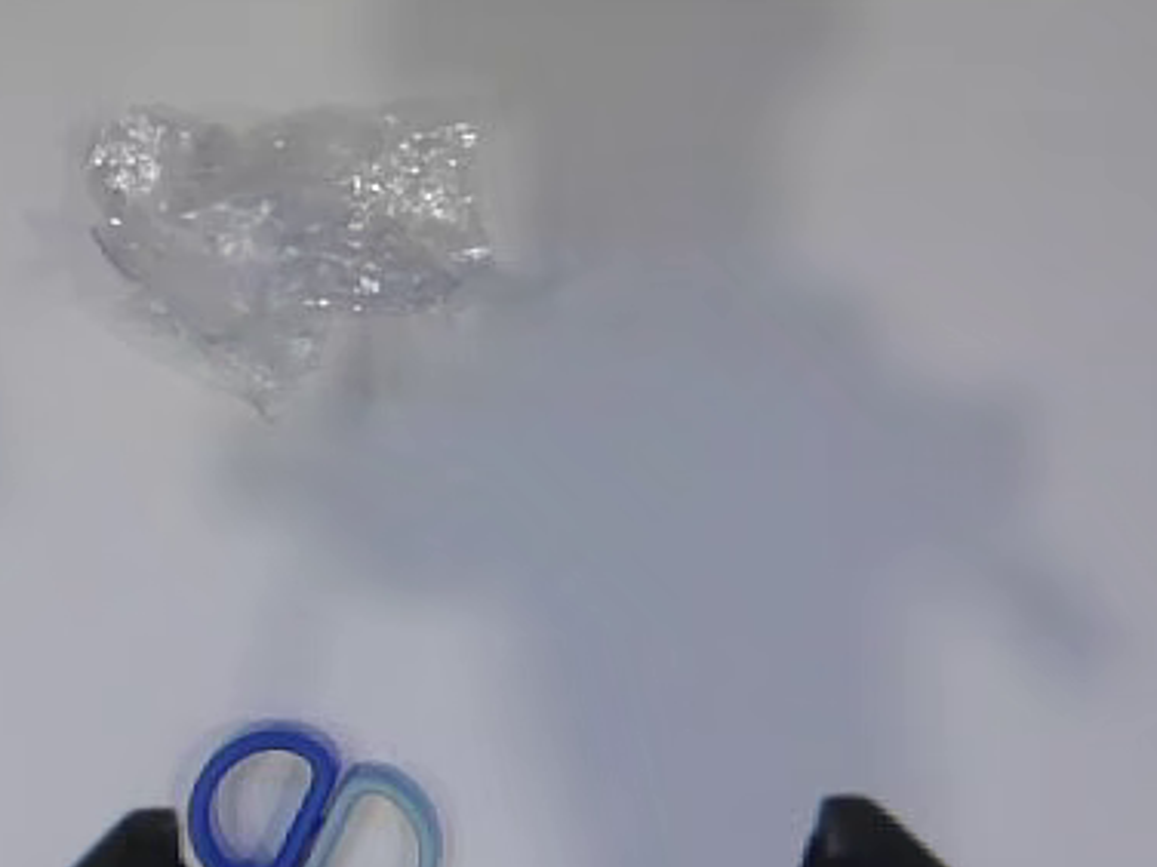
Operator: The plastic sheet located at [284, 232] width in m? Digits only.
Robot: 0.083
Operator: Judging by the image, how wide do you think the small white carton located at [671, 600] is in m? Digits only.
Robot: not in view
